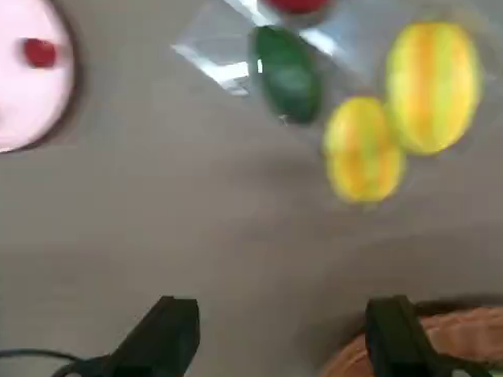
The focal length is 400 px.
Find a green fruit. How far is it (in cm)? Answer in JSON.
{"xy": [283, 63], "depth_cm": 35.6}
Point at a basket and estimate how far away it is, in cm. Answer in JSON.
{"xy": [496, 335], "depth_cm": 49.1}
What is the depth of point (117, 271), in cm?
48.1
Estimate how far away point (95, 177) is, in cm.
45.7
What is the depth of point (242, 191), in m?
0.46
